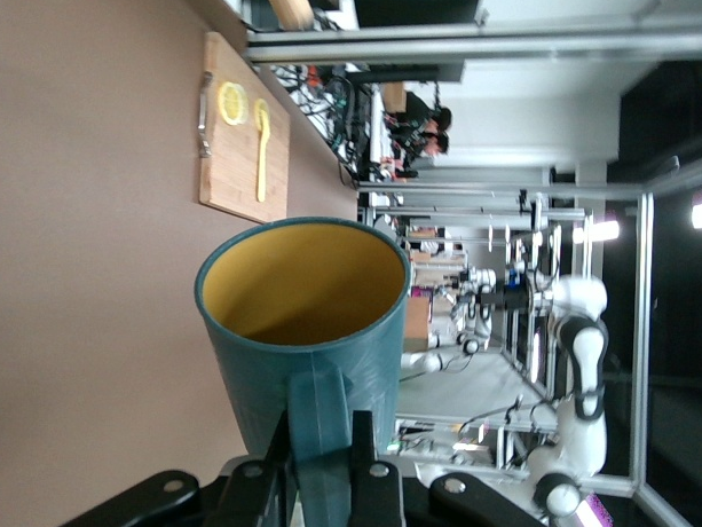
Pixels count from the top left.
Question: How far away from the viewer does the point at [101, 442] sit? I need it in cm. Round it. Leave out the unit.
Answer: 43

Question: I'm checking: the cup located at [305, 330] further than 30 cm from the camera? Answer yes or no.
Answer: No

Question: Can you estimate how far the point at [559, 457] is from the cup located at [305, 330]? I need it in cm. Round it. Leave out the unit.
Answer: 117

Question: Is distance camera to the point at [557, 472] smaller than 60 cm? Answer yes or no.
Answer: No

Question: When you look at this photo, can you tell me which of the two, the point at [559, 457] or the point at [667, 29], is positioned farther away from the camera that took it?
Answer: point at [559, 457]

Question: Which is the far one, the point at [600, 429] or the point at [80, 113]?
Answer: point at [600, 429]

